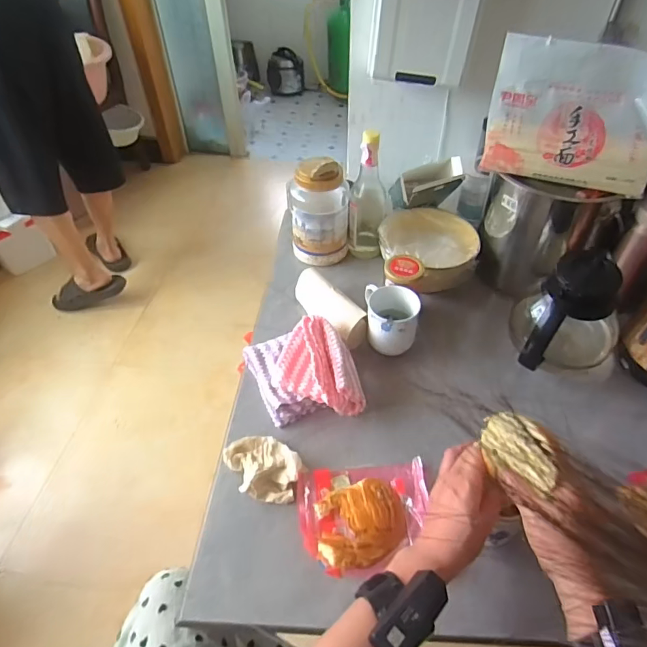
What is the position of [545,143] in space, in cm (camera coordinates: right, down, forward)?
(31.7, -25.8, 63.0)

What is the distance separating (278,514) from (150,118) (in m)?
1.97

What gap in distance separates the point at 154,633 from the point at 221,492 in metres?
0.17

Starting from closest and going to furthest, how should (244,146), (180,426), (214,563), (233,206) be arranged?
1. (214,563)
2. (180,426)
3. (233,206)
4. (244,146)

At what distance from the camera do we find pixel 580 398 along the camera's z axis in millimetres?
694

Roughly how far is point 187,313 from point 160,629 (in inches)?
42.81

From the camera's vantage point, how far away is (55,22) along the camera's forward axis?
1211 millimetres

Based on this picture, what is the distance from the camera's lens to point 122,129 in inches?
72.93

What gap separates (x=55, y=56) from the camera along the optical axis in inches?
48.98

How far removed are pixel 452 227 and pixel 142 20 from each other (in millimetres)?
1731

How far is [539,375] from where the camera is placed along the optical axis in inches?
28.34

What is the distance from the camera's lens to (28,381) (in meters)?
1.57

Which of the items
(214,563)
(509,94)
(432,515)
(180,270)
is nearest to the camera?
(432,515)

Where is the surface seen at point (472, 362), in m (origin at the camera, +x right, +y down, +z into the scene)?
(0.291, 0.075, 0.883)

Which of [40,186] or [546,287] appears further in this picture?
[40,186]

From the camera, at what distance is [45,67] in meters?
1.24

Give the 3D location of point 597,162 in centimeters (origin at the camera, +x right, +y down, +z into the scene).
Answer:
(38.4, -22.6, 61.4)

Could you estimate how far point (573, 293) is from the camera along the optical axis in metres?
0.59

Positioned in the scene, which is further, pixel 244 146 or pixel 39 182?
pixel 244 146

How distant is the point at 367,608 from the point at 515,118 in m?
0.63

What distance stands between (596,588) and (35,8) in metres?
1.59

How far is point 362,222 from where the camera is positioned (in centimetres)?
86.5

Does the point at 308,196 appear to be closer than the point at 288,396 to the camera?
No
